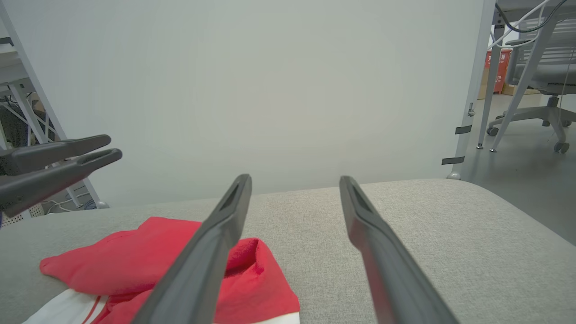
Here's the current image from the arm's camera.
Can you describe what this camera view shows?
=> A crumpled piece of fabric lies on a light speckled surface, with gripper fingers reaching in from the bottom and another gripper at the left. A plain pale panel stands behind the surface. Past its right edge, part of an office chair on a wheeled base can be seen.
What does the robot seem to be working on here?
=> Probably handling or folding a piece of fabric.
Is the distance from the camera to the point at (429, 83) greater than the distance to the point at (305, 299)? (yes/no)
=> yes
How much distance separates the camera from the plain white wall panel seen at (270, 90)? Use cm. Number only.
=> 58.6
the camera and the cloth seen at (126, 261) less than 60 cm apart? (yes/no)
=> yes
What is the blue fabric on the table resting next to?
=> The fabric is red and white, not blue.
